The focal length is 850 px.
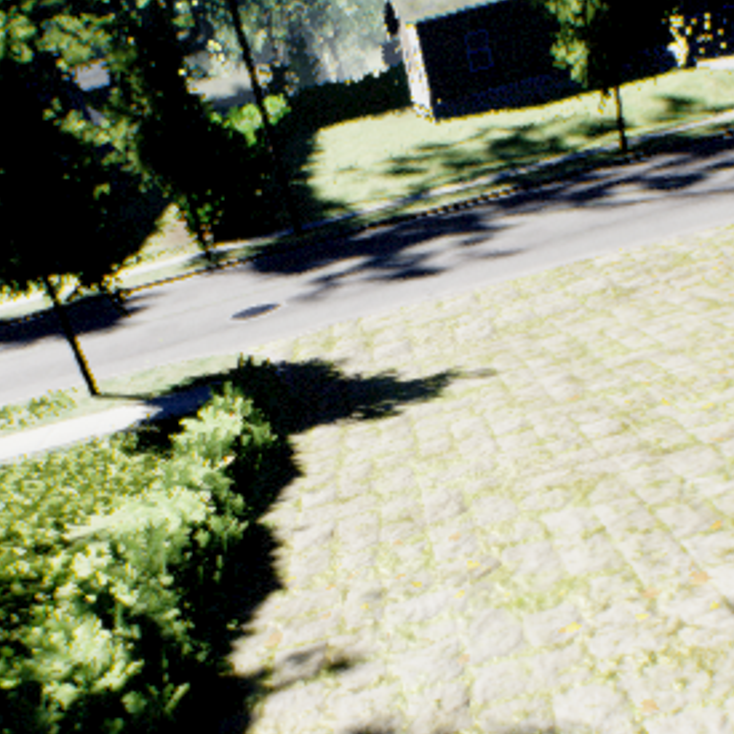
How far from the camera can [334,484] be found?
8.16 m

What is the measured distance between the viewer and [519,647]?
465 cm

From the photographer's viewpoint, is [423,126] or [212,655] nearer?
[212,655]

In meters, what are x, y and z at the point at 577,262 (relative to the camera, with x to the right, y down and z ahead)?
(3.71, -1.75, 15.06)

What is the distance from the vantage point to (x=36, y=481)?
1134 cm

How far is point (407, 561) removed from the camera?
611 centimetres

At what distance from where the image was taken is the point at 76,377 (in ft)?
55.2

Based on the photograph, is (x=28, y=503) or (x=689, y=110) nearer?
(x=28, y=503)

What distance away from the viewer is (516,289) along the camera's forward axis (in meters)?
14.4

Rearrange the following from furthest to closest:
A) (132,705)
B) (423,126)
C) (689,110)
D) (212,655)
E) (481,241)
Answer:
(423,126)
(689,110)
(481,241)
(212,655)
(132,705)

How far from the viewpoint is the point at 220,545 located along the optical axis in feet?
21.7

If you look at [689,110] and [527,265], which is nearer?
[527,265]

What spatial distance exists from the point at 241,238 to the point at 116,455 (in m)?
17.1

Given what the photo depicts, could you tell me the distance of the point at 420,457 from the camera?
825 cm

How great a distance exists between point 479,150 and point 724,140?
956cm

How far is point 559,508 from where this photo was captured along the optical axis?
6296 millimetres

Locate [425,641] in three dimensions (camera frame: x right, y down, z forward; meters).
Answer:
(0.36, 1.67, 4.96)

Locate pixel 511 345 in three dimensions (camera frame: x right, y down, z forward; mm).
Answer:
(1999, -243, 11767)

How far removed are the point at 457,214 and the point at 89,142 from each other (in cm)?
1101

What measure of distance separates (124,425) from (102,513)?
12.9 feet

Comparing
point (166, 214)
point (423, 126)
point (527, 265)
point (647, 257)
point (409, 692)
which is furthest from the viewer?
point (423, 126)

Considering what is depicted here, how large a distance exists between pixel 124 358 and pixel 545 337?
9.08 metres

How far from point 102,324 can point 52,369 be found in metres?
3.25
